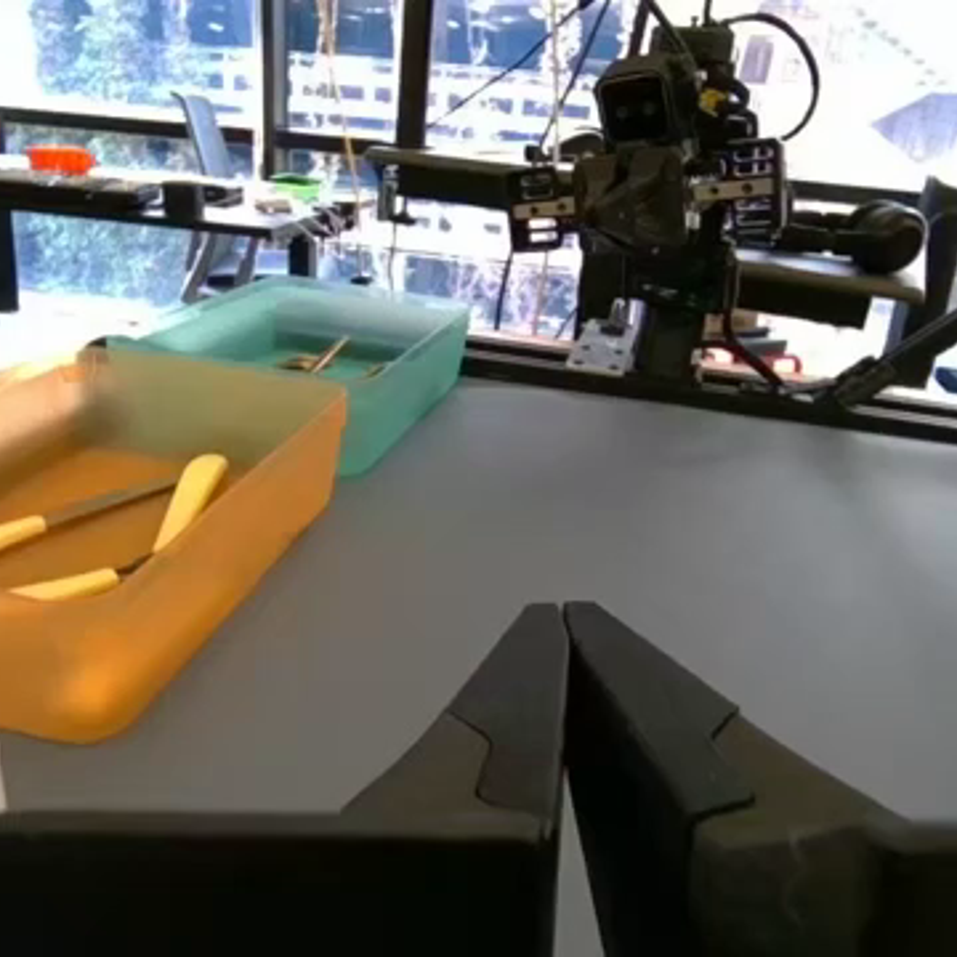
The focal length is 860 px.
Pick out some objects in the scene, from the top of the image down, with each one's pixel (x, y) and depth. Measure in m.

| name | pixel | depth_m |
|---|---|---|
| red plastic object | [51, 158] | 2.308 |
| black office chair | [213, 261] | 2.989 |
| teal plastic bin | [389, 346] | 0.731 |
| yellow-handled tool | [200, 479] | 0.482 |

